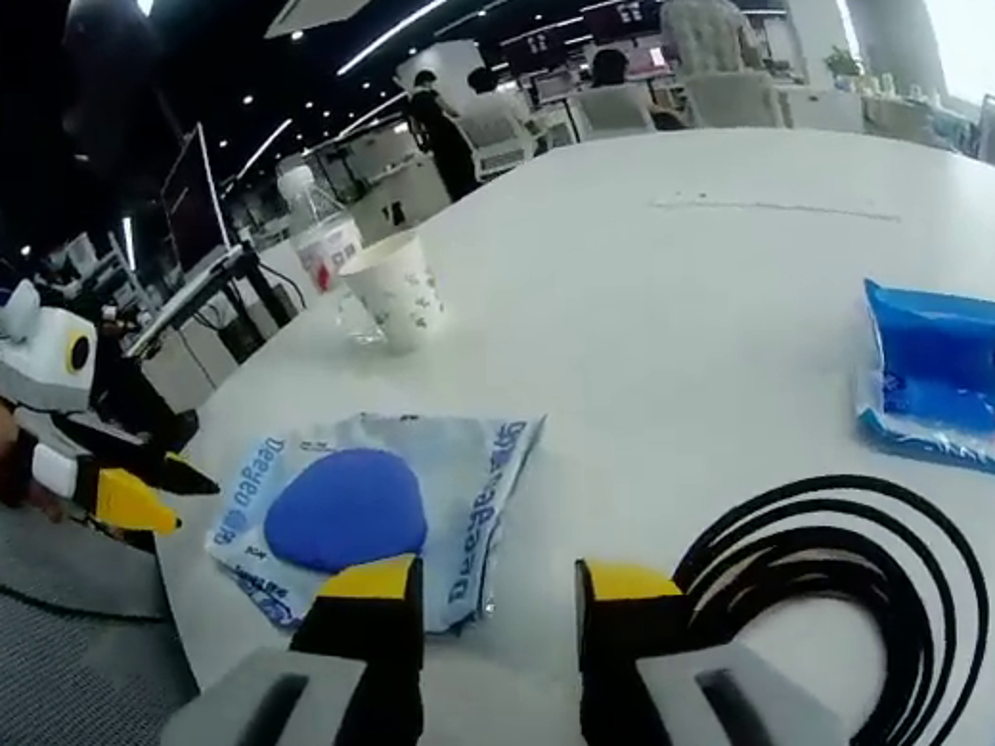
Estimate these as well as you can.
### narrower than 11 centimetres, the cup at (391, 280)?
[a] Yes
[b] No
a

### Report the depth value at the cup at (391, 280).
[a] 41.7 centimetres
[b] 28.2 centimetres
b

